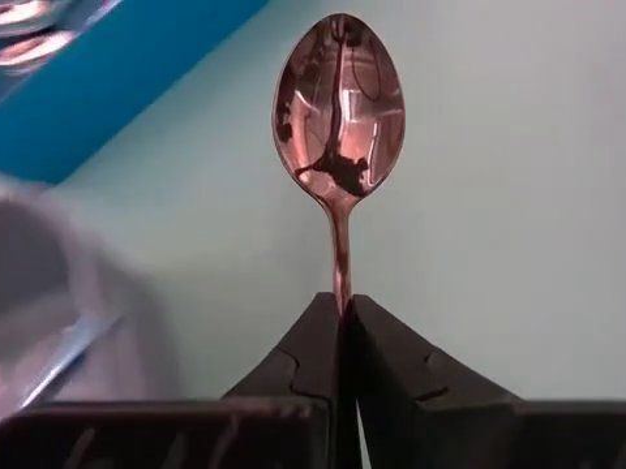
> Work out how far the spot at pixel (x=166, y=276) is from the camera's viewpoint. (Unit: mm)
218 mm
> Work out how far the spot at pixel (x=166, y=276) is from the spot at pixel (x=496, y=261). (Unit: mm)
164 mm
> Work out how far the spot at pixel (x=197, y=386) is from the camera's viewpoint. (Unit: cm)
20.0 cm
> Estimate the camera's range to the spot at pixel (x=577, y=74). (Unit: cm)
22.0 cm
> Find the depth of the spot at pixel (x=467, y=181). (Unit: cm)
21.2 cm
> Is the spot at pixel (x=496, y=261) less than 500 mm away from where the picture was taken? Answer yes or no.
Yes
